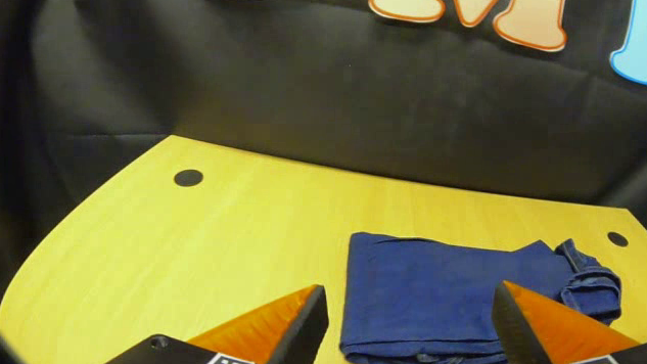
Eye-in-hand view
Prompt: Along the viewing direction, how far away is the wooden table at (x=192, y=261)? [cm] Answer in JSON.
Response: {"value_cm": 41.5}

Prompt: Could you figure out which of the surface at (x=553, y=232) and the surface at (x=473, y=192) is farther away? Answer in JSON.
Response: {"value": "surface at (x=473, y=192)"}

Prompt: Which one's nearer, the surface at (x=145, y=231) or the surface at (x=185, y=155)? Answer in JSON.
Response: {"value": "surface at (x=145, y=231)"}

